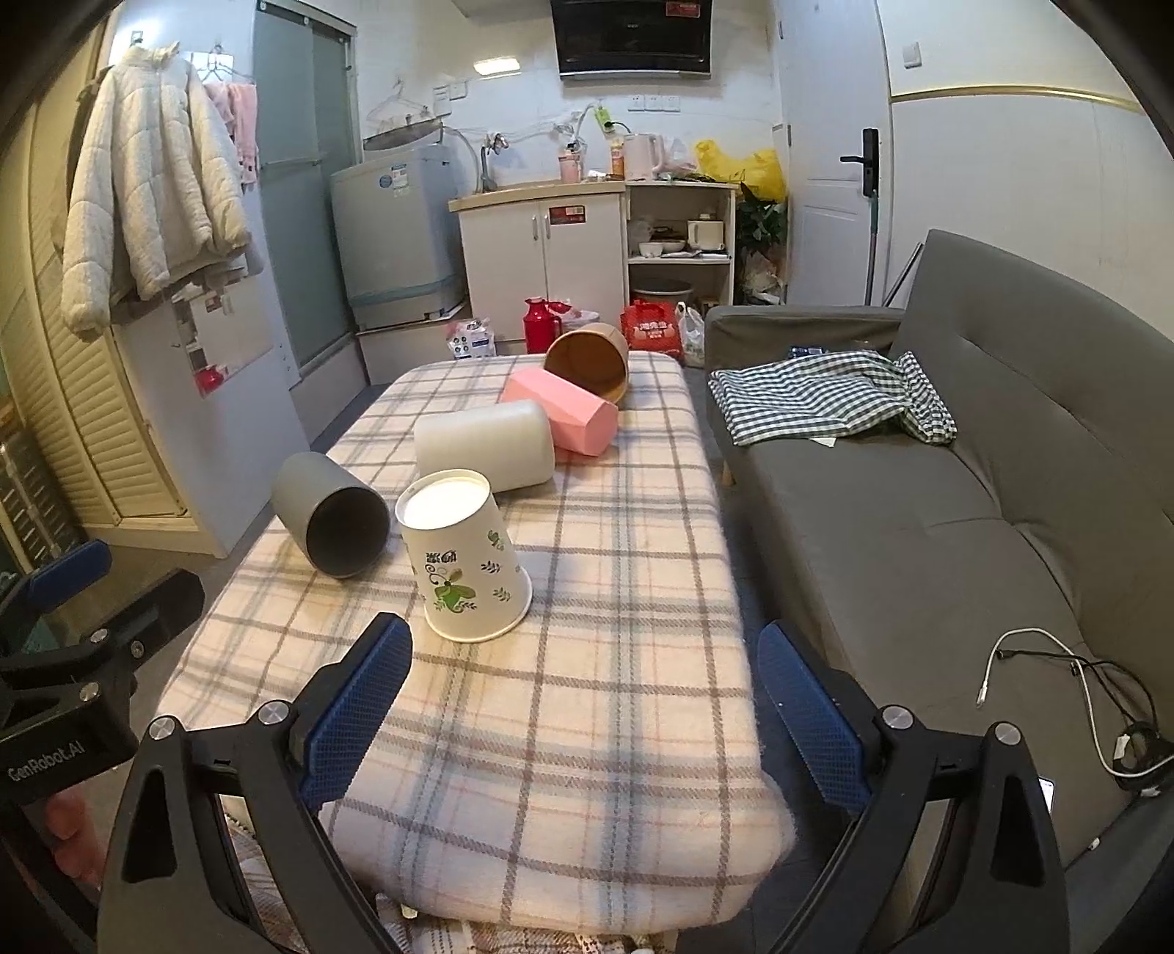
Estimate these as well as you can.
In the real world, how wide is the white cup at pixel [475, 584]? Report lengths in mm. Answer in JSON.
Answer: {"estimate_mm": 57}
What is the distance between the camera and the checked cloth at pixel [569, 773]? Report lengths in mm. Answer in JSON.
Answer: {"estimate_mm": 188}
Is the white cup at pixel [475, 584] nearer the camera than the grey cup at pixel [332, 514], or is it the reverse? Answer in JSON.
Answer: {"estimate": "white cup"}
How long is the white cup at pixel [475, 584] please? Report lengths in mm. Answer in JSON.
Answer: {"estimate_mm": 102}
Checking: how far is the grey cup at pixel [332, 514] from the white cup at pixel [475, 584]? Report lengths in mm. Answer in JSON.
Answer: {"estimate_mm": 181}
